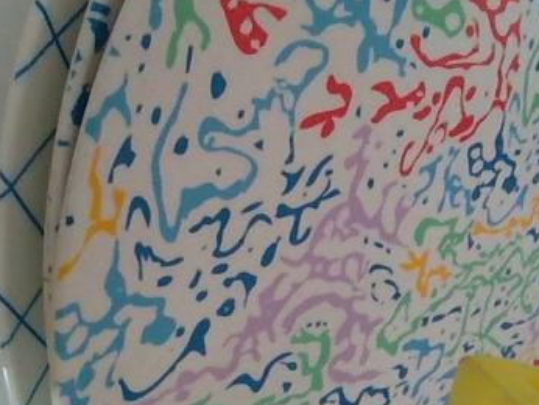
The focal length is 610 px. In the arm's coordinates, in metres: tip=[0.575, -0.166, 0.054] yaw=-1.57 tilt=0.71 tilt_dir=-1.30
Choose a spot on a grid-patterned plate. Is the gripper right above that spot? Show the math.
Grid-patterned plate: pixel (30, 214)
Going straight down, the gripper lands at: (146, 333)
Error right in the picture ≈ -0.018 m
Error up in the picture ≈ 0.026 m
Picture right, in the arm's axes = (cos(yaw), sin(yaw)) = (cos(-1.57), sin(-1.57)) = (0.001, -1.000)
Picture up, in the arm's axes = (-sin(yaw), cos(yaw)) = (1.000, 0.001)
Move = error right × picture right + error up × picture up = -0.018 × (0.001, -1.000) + 0.026 × (1.000, 0.001) = (0.026, 0.018) m
Goal = tip + move = (0.575, -0.166) + (0.026, 0.018) = (0.601, -0.148) m
Distance to move = √(0.026² + 0.018²) = 0.032 m
Lined up (within 0.02 m)? 0.032 ≥ 0.02, so no
